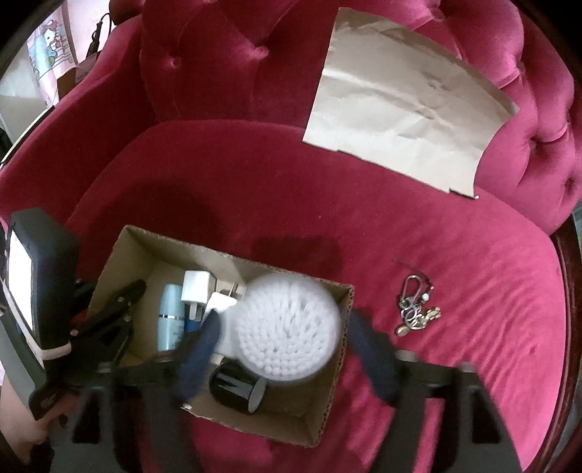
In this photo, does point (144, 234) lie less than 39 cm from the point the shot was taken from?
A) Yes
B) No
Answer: A
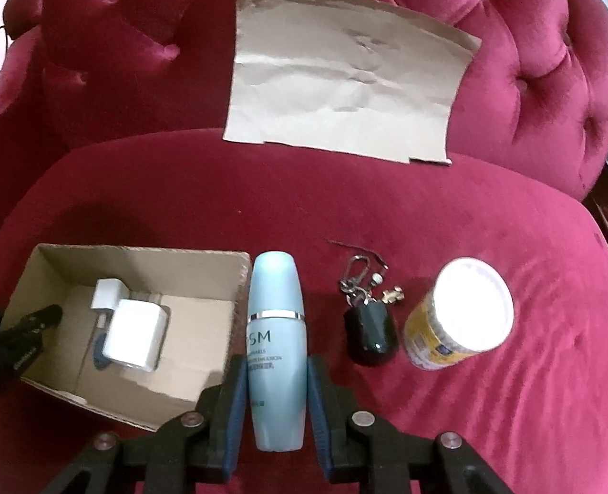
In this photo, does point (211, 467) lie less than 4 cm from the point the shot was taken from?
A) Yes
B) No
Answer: B
